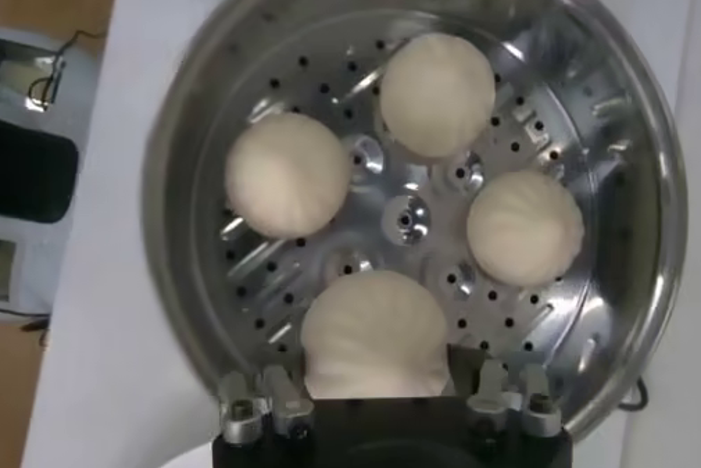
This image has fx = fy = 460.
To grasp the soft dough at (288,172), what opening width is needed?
Close to 7.0cm.
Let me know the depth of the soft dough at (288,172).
The camera is 25.9cm from the soft dough at (288,172).
